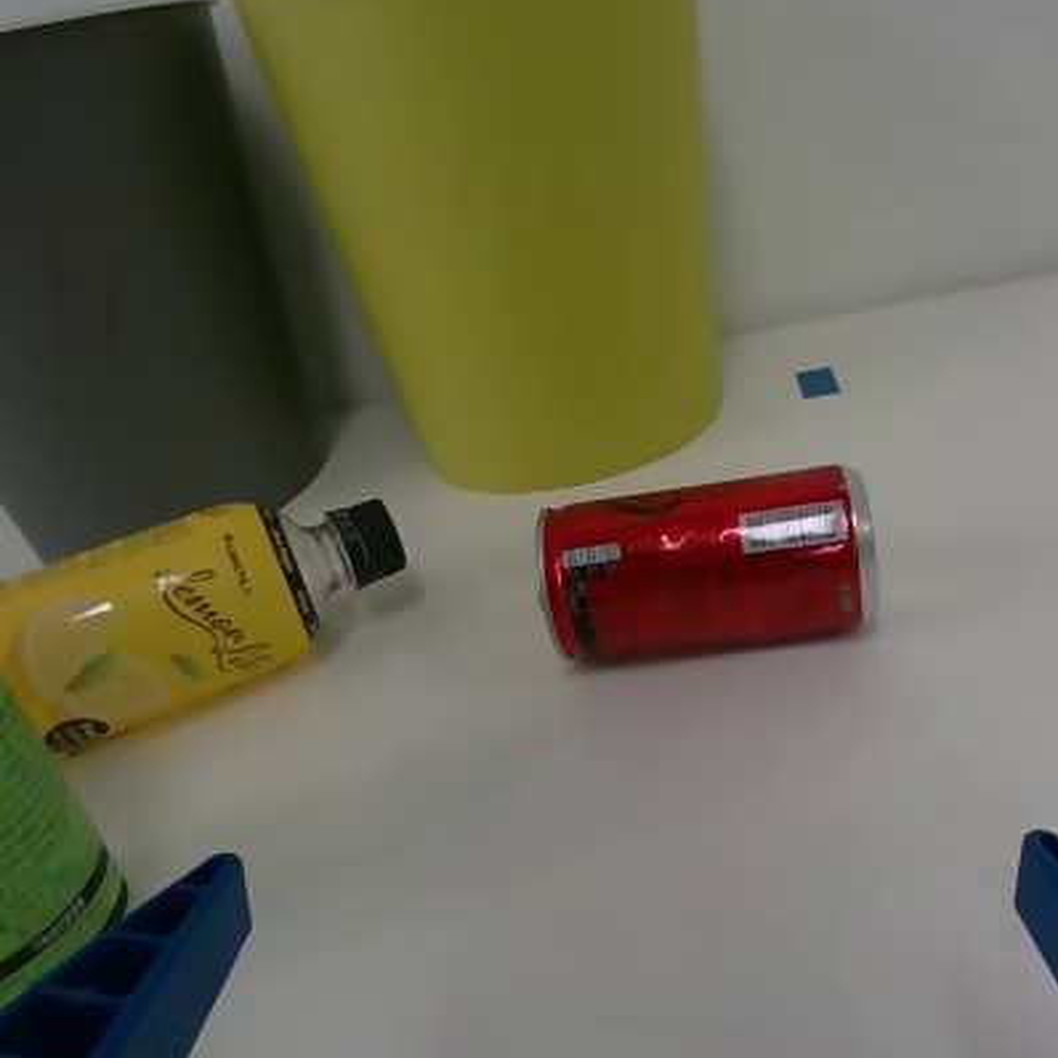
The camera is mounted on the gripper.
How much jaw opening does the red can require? 52 millimeters
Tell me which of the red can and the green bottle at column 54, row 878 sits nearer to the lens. the green bottle
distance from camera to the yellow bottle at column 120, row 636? 351 millimeters
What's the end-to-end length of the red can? 104 millimeters
